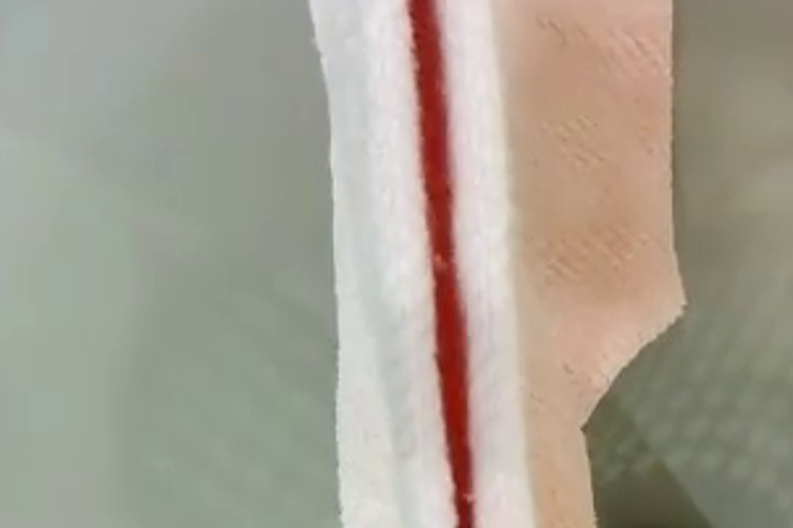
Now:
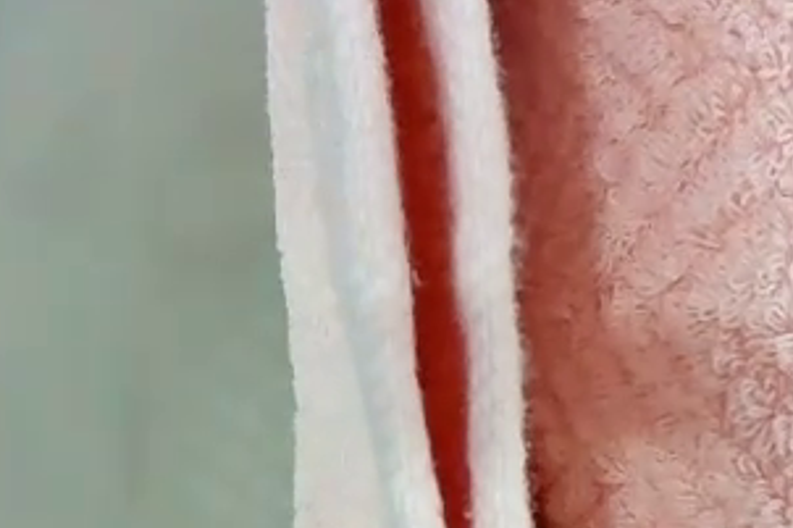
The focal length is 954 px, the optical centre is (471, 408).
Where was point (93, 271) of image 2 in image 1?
[85, 269]
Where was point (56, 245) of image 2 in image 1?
[48, 243]
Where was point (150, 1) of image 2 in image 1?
out of view
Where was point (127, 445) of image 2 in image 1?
[120, 442]
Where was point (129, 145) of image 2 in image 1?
[121, 142]
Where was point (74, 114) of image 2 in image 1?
[66, 111]
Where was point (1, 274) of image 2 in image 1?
out of view
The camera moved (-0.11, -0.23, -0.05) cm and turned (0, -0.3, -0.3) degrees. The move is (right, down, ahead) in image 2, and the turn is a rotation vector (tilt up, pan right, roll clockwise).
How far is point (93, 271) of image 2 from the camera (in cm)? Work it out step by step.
Same point in image 1: (85, 269)
Lens distortion: too large to triangulate
Depth by eye ≈ 46.2 cm
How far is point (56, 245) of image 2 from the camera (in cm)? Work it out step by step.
Same point in image 1: (48, 243)
Lens distortion: too large to triangulate
Depth by eye ≈ 45.6 cm
